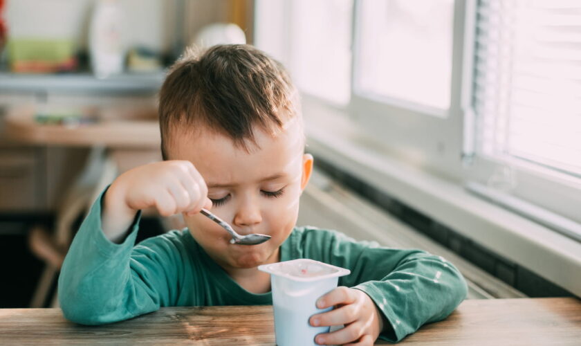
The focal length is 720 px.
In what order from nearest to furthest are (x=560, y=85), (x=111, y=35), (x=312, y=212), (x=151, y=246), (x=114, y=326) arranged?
(x=114, y=326), (x=151, y=246), (x=560, y=85), (x=312, y=212), (x=111, y=35)

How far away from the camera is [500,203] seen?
1.35 m

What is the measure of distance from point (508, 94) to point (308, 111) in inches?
63.2

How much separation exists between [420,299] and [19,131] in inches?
81.3

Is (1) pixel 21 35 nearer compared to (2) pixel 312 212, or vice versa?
(2) pixel 312 212

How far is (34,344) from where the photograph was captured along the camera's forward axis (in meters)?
0.75

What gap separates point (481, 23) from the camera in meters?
1.50

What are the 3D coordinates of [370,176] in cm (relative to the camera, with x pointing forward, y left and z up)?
(185, -21, -1)

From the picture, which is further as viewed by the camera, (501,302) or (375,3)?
(375,3)

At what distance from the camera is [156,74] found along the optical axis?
13.0 feet

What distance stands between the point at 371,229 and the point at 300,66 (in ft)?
5.52

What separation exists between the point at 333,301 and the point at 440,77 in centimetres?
115

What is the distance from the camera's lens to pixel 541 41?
131 cm

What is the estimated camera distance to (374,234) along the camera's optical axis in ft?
5.10

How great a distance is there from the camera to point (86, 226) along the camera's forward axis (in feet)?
2.56

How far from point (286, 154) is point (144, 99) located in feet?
9.91

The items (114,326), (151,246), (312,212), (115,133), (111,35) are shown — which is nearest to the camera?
(114,326)

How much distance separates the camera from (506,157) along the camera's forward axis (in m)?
1.44

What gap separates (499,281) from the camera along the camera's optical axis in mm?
1238

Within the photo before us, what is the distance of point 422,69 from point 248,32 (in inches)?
82.3

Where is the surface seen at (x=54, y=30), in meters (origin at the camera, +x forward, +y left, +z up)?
(4.37, 1.44, 0.86)

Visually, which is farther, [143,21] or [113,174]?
[143,21]

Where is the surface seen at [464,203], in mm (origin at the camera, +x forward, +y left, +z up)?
(1372, -333, -59)
